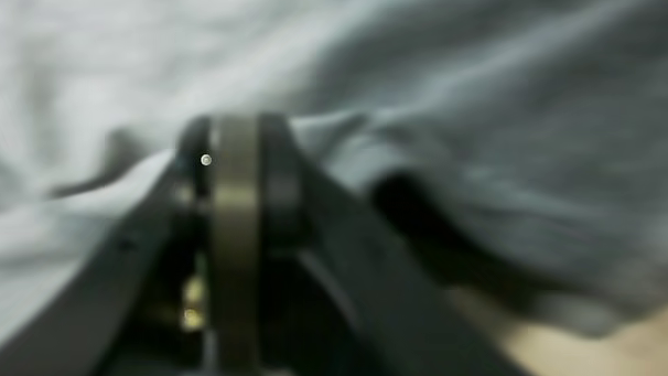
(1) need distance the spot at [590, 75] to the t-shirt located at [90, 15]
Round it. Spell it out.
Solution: Eighteen centimetres
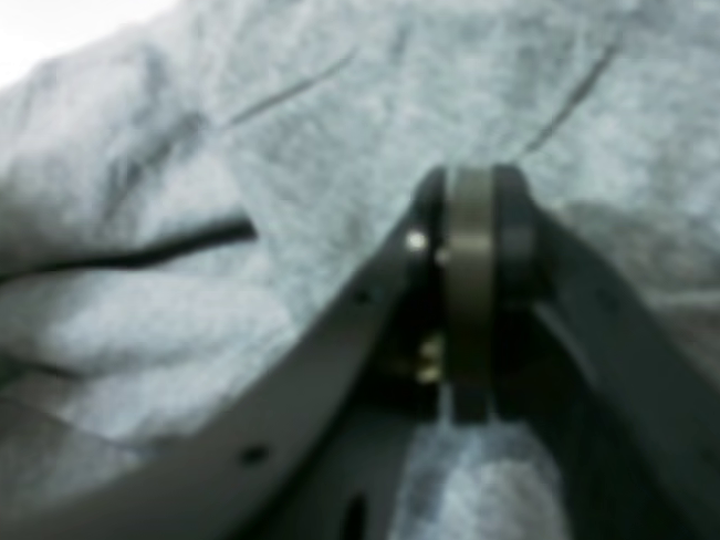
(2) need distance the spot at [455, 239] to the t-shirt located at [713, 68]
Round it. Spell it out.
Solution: Six centimetres
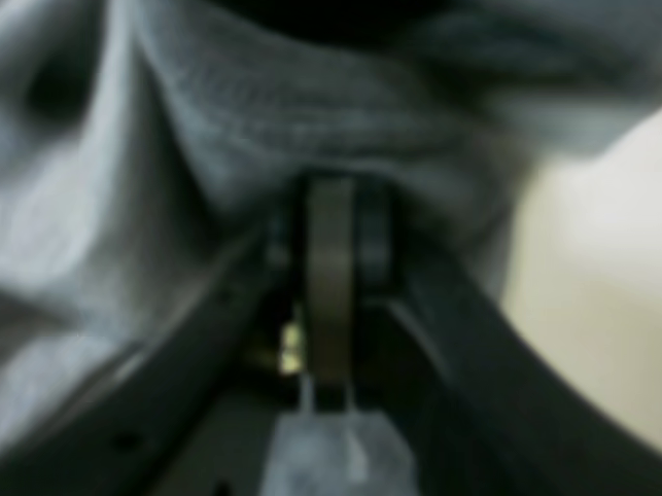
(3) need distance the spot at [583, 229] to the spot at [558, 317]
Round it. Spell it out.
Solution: Two centimetres
